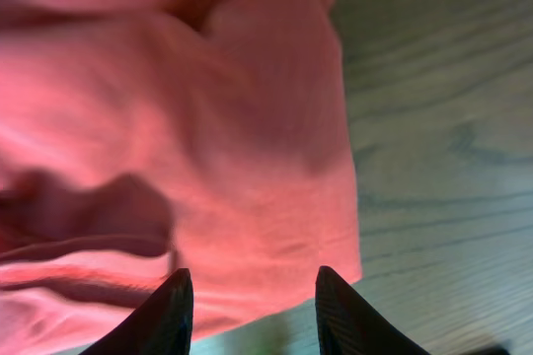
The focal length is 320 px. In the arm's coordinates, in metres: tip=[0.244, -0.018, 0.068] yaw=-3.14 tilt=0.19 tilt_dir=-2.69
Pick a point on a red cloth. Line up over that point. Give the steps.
Red cloth: at (144, 142)
Going straight down, the gripper lands at: (228, 194)
Gap right in the picture: about -0.039 m
Gap up in the picture: about 0.029 m
Picture right, in the arm's axes = (cos(yaw), sin(yaw)) = (cos(-3.14), sin(-3.14)) = (-1.000, -0.002)
Picture up, in the arm's axes = (-sin(yaw), cos(yaw)) = (0.002, -1.000)
Move = gap right * picture right + gap up * picture up = -0.039 * (-1.000, -0.002) + 0.029 * (0.002, -1.000) = (0.039, -0.029) m
Target = tip + move = (0.244, -0.018) + (0.039, -0.029) = (0.283, -0.047) m
Length of the move = sqrt(0.039^2 + (-0.029)^2) = 0.049 m
Lined up before moving (within 0.02 m)? 0.049 >= 0.02, so no
